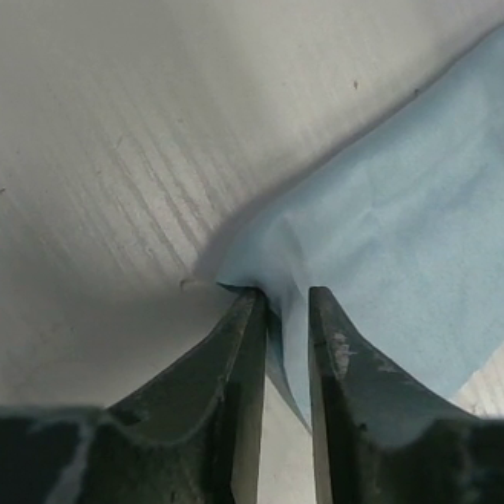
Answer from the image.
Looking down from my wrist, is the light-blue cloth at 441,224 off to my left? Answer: No
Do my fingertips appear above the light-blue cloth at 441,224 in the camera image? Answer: No.
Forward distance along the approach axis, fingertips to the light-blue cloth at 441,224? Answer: 0.031 meters ahead.
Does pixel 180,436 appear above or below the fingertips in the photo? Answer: In the photo, pixel 180,436 is below the fingertips.
